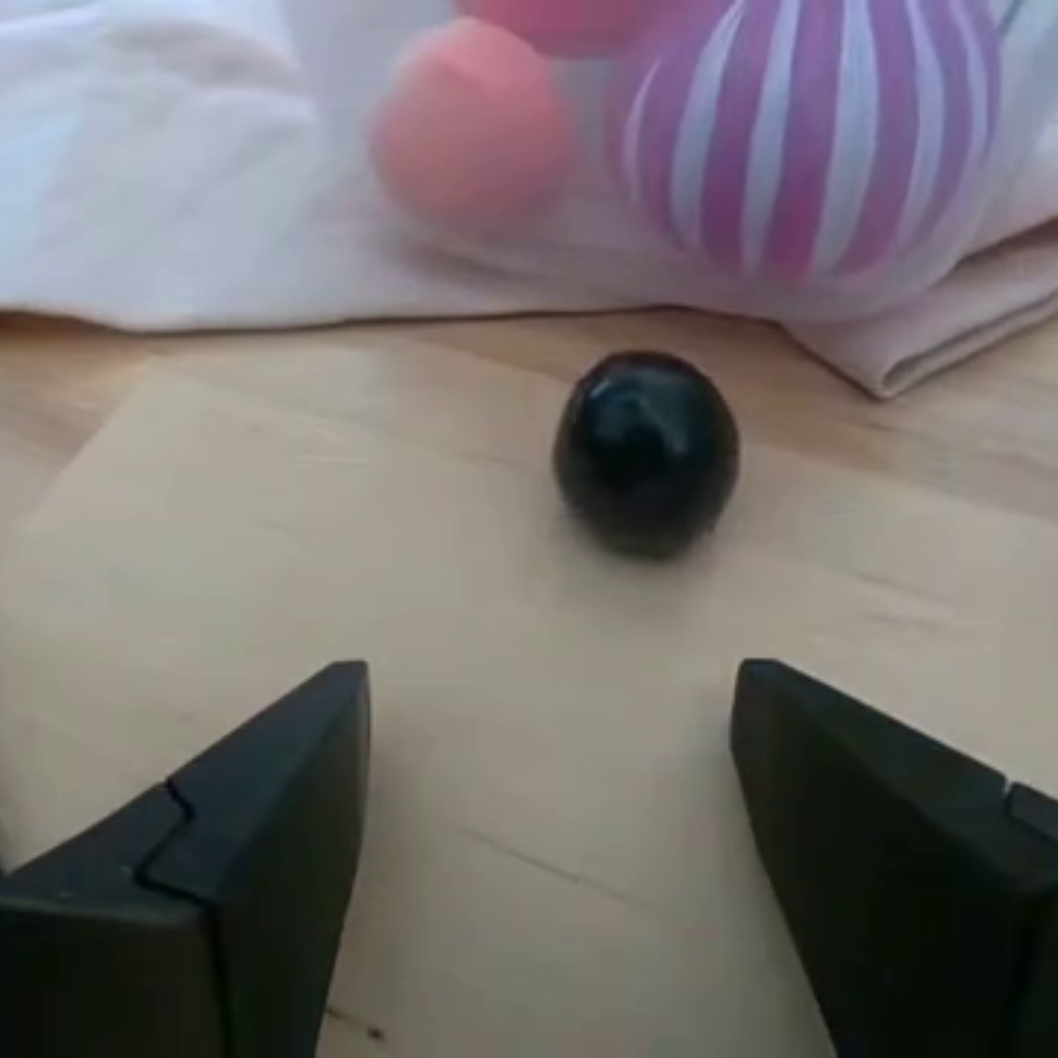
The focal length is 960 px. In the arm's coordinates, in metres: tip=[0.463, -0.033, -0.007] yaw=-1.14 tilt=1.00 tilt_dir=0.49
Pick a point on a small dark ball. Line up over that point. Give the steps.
Small dark ball: at (648, 451)
Where the gripper would land: (573, 703)
Error right in the picture ≈ 0.009 m
Error up in the picture ≈ 0.022 m
Picture right, in the arm's axes = (cos(yaw), sin(yaw)) = (cos(-1.14), sin(-1.14)) = (0.418, -0.909)
Picture up, in the arm's axes = (-sin(yaw), cos(yaw)) = (0.909, 0.418)
Move = error right × picture right + error up × picture up = 0.009 × (0.418, -0.909) + 0.022 × (0.909, 0.418) = (0.024, 0.001) m
Target = tip + move = (0.463, -0.033) + (0.024, 0.001) = (0.487, -0.032) m
Distance to move = √(0.024² + 0.001²) = 0.024 m
Lined up already (within 0.02 m)? 0.024 ≥ 0.02, so no
